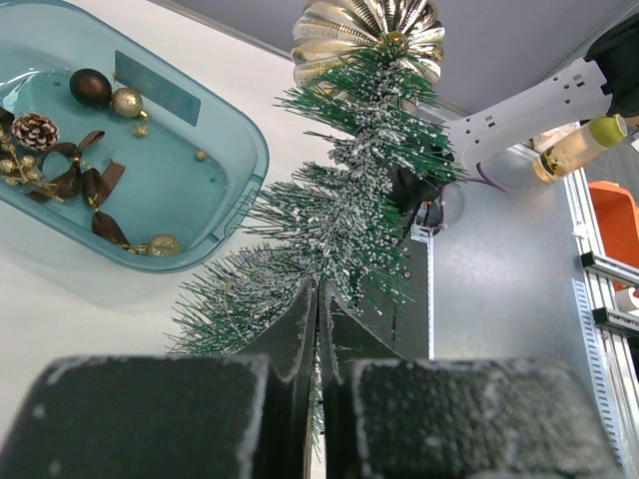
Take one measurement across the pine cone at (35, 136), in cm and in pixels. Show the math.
Physical size ≈ 4.4 cm
Edge pixels: (35, 113), (35, 151)
Size in pixels = 151 − 113 = 38 px
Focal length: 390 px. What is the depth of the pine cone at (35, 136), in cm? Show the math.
Depth = focal length × physical size / size in pixels = 390 × 4.4 / 38 = 45.2 cm
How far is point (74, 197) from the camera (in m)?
0.455
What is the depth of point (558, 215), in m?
0.841
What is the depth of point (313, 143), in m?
0.650
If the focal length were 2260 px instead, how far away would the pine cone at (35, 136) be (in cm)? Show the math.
Depth = focal length × physical size / size in pixels = 2260 × 4.4 / 38 = 261.7 cm
